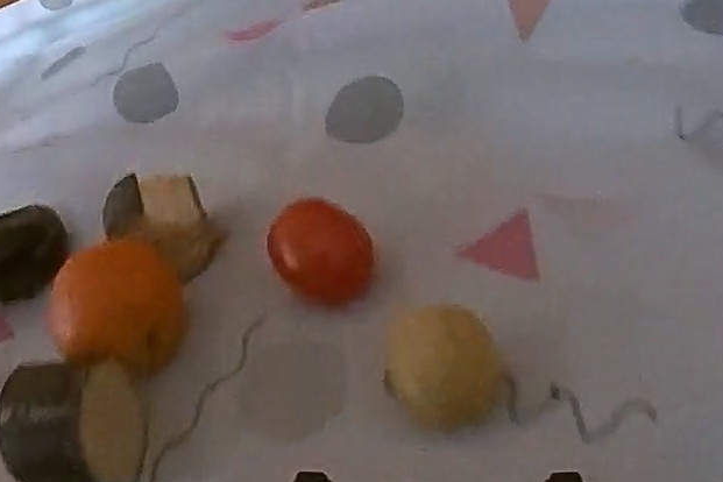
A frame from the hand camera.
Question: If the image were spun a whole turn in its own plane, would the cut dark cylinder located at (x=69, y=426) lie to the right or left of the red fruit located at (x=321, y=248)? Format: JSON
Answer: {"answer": "left"}

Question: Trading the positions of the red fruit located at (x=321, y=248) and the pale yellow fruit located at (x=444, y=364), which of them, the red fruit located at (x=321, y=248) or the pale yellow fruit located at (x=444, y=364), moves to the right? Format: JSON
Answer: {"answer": "the red fruit"}

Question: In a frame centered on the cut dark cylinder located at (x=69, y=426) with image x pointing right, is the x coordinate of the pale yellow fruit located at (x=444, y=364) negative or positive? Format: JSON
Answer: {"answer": "positive"}

